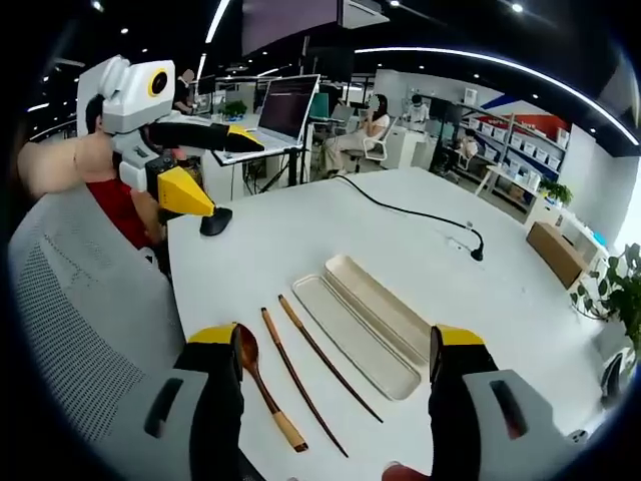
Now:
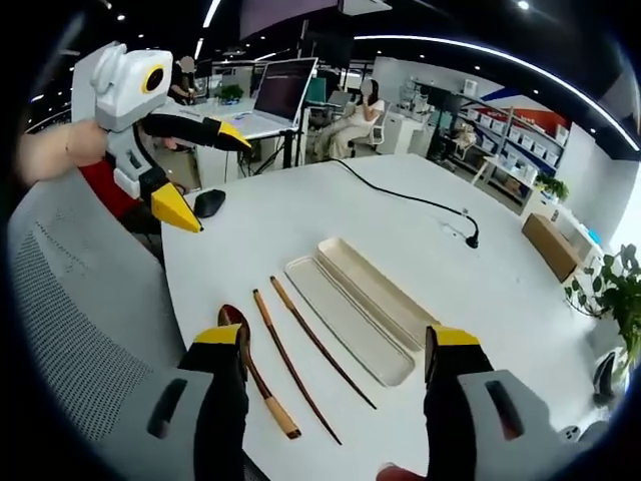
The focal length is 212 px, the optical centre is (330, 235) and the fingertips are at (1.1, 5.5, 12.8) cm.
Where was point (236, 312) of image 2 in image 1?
[245, 330]
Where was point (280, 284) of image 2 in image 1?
[288, 302]
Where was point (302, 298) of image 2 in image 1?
[311, 316]
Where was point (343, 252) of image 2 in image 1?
[350, 270]
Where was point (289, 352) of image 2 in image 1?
[297, 370]
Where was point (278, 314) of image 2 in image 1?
[287, 332]
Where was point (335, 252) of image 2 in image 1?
[342, 270]
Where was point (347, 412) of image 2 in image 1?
[353, 426]
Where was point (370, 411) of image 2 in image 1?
[376, 424]
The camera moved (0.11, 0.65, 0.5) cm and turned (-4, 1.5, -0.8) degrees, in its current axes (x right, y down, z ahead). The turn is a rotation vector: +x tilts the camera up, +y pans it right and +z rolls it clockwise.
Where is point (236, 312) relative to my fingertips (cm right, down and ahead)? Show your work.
In image 1: (245, 330)
Lens distortion: too large to triangulate
Depth ≈ 24.2 cm
Right of the camera ≈ -12.1 cm
Down from the camera ≈ 10.0 cm
From the fingertips = (right, down, depth) - fingertips = (-12.1, 10.0, 24.2) - (1.1, 5.5, 12.8) = (-13.2, 4.5, 11.4) cm
Between the fingers? no
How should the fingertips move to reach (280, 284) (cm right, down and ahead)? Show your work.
In image 1: (288, 302)
Lens distortion: small
Without the rotation = (288, 302) rotated by (4, -1.5, 0.8) degrees = (282, 286)
Parallax in x = 282 - 280 = 2 px, too small to triangulate
Depth ≈ 30.7 cm
Right of the camera ≈ -7.5 cm
Down from the camera ≈ 7.4 cm
From the fingertips = (right, down, depth) - fingertips = (-7.5, 7.4, 30.7) - (1.1, 5.5, 12.8) = (-8.6, 1.9, 17.9) cm
Between the fingers? no
